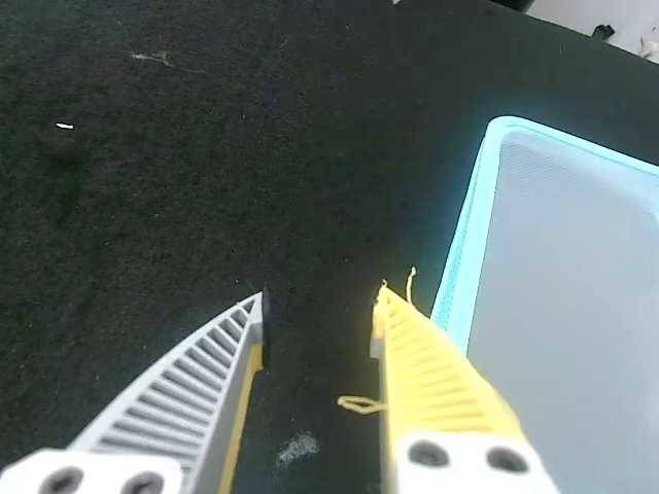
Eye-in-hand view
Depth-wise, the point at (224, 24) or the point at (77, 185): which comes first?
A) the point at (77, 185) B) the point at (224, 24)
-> A) the point at (77, 185)
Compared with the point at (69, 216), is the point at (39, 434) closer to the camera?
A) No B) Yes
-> B) Yes
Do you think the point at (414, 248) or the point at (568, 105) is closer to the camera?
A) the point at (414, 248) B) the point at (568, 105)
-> A) the point at (414, 248)
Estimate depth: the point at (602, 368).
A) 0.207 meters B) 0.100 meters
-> A) 0.207 meters
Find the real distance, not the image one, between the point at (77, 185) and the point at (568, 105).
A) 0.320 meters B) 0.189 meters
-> A) 0.320 meters
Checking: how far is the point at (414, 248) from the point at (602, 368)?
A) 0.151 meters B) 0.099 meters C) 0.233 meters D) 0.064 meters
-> B) 0.099 meters
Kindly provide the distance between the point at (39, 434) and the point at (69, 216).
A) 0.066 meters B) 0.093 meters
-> B) 0.093 meters
